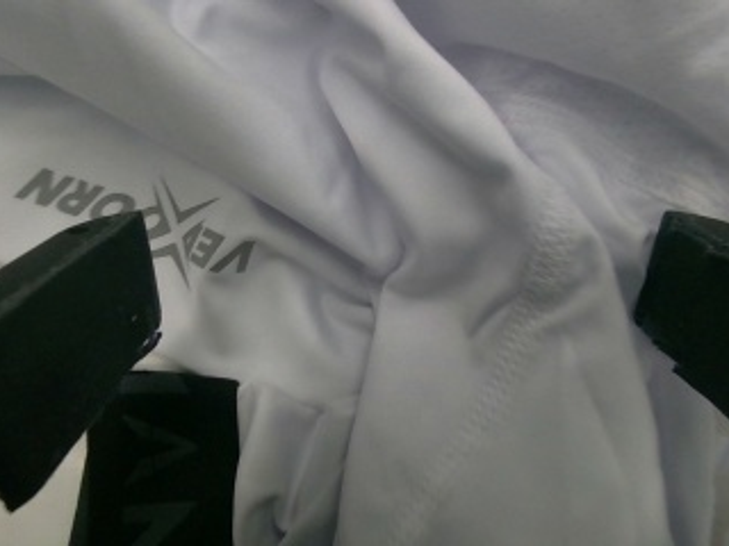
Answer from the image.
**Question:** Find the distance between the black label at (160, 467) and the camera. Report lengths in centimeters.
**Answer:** 11.7

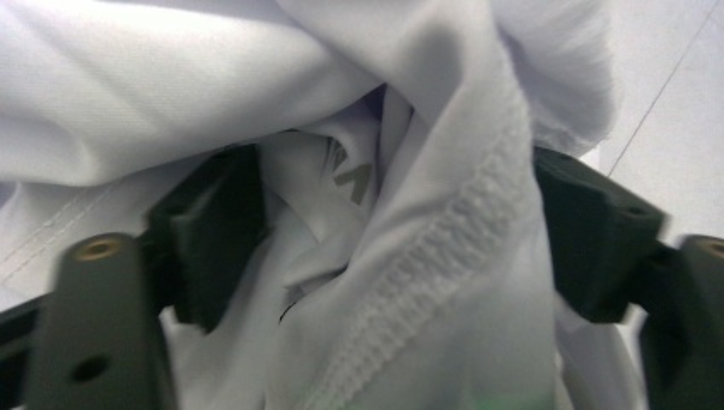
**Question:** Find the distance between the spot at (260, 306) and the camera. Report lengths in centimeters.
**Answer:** 8.7

